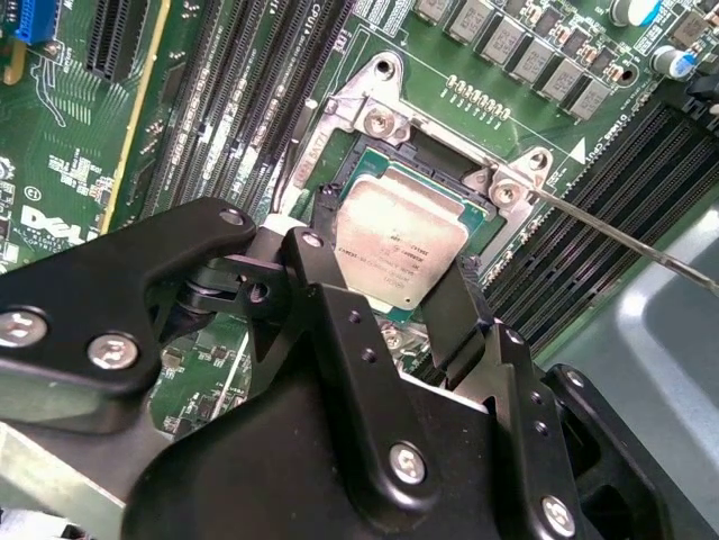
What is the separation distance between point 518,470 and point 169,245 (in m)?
0.08

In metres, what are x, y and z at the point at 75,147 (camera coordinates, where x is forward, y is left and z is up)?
(0.136, 0.087, 0.037)

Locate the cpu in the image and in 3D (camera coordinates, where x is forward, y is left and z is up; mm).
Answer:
(400, 241), at (145, -14, 8)

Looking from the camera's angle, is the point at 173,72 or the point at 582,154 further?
the point at 582,154

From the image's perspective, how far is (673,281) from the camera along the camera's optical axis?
0.517 ft

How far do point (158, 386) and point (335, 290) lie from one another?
0.460 ft

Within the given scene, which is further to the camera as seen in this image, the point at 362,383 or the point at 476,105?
the point at 476,105

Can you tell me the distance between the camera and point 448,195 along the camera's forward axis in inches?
5.56

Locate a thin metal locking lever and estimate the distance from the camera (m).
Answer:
(607, 230), 0.112 m

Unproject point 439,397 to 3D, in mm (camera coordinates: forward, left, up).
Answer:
(90, -17, -26)

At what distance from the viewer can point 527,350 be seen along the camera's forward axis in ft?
0.38

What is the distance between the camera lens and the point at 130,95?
128 millimetres

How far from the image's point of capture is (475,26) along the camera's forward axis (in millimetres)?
114

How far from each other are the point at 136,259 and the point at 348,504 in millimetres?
56

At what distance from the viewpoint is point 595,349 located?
0.17m

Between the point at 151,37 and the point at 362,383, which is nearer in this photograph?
the point at 362,383

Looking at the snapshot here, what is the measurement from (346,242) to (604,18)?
9.5 centimetres

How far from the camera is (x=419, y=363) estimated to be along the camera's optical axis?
18.8cm

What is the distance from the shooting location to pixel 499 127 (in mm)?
134
